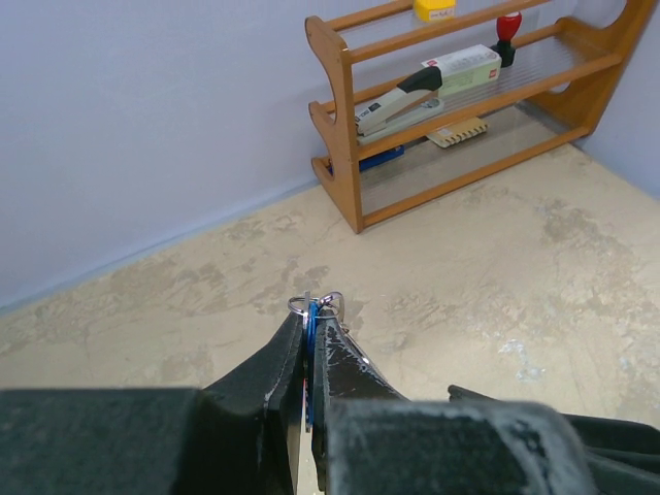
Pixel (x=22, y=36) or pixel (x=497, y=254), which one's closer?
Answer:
pixel (x=22, y=36)
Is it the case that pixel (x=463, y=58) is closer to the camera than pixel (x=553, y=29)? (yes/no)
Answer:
yes
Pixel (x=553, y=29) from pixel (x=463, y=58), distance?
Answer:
~23.6 cm
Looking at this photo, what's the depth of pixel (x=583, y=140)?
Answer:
~74.6 cm
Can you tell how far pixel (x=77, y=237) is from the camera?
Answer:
~66.2 cm
